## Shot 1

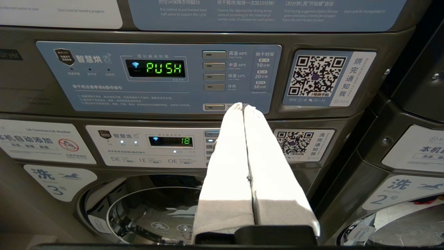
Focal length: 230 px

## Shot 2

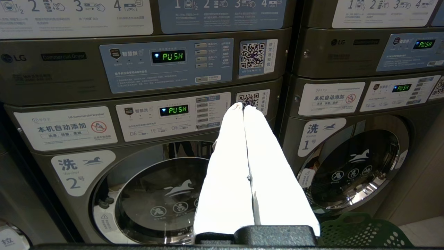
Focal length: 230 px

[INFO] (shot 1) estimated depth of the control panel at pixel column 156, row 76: 0.282 m
